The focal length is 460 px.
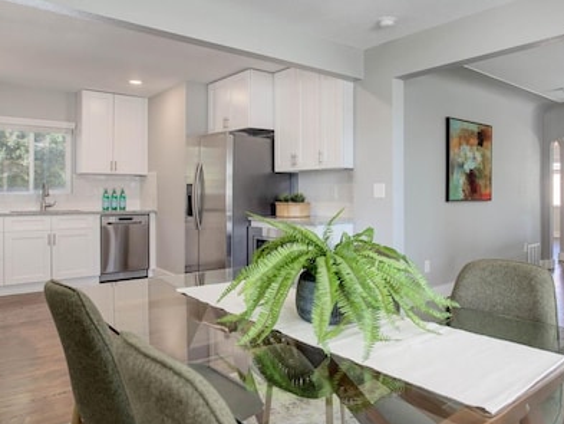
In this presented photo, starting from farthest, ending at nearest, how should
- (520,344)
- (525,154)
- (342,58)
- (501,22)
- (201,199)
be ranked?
(525,154)
(201,199)
(342,58)
(501,22)
(520,344)

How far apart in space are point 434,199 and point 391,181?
45.8 inches

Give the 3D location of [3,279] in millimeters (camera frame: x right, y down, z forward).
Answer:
(-2843, 686, 5225)

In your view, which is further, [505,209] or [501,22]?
[505,209]

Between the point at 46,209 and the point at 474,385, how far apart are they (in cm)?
590

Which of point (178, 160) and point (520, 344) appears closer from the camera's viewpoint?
point (520, 344)

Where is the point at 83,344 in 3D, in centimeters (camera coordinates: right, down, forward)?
(-53, 36, 134)

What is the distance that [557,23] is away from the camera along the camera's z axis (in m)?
2.48

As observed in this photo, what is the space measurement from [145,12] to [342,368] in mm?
2417

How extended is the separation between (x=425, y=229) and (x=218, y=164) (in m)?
2.18

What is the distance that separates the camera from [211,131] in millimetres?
5399

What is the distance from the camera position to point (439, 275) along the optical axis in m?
4.57

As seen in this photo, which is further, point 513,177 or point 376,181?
point 513,177

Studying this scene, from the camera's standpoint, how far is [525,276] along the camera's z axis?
5.45 feet

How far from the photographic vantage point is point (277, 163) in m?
4.84

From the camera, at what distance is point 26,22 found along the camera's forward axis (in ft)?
11.8

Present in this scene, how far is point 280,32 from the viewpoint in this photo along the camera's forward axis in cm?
326

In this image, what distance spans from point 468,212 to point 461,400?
4303 millimetres

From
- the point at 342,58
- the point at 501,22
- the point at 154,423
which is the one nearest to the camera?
the point at 154,423

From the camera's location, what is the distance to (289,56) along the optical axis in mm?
3342

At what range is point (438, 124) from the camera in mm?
4566

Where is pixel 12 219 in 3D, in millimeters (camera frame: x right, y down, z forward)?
(-2788, 61, 5243)

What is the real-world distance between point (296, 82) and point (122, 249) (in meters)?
3.00
